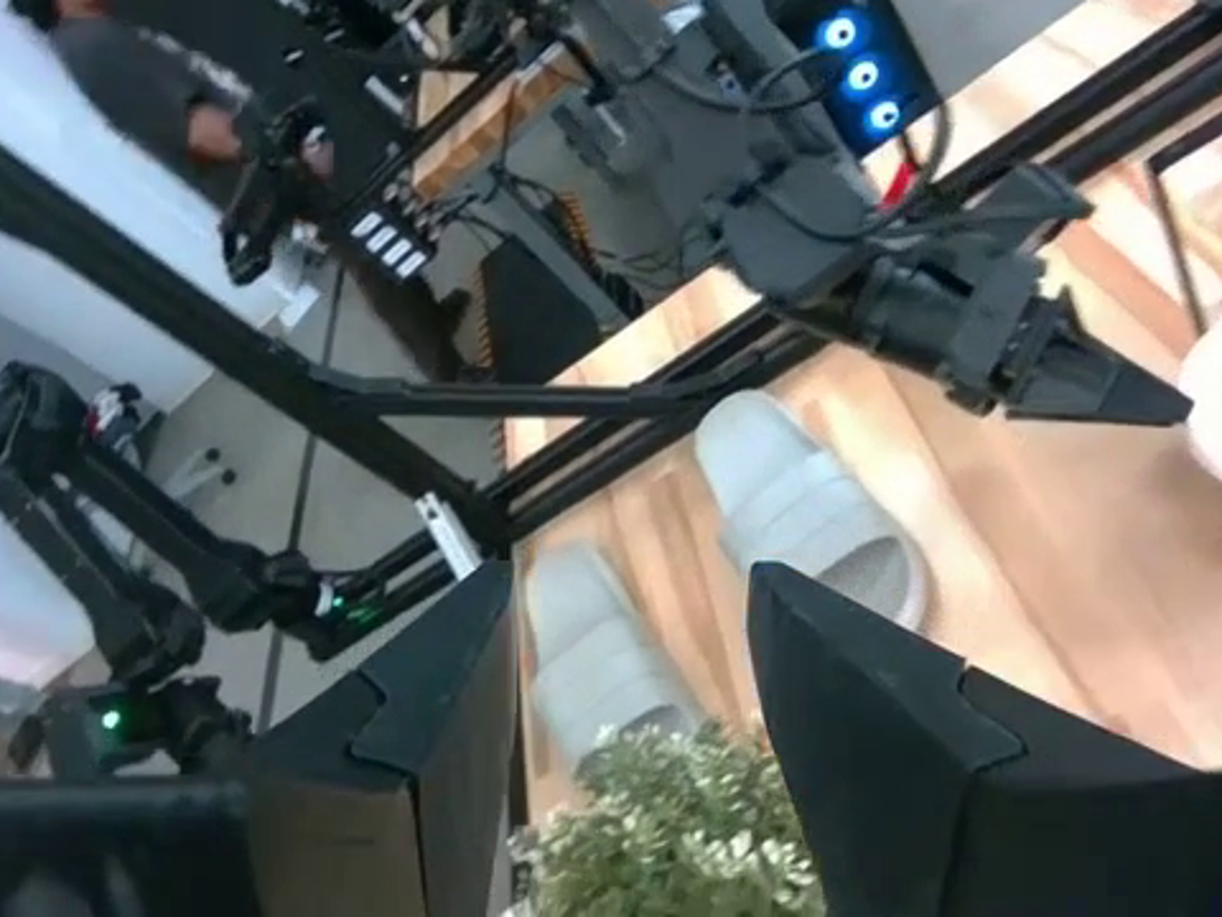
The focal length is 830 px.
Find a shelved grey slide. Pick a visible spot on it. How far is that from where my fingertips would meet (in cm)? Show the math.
Where the fingertips would meet: at (654, 593), depth: about 10.9 cm
Shelved grey slide: at (609, 686), depth: about 55.2 cm
Ahead = object depth - fingertip depth = 55.2 - 10.9 = 44.3 cm
Right of the fingertips: about 1.3 cm
Down from the fingertips: about 13.7 cm
Distance = sqrt(ahead^2 + right^2 + down^2) = sqrt(44.3^2 + 1.3^2 + 13.7^2) = 46.4 cm
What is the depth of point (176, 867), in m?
0.035
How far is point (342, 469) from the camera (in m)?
3.029
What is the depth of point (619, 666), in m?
0.558
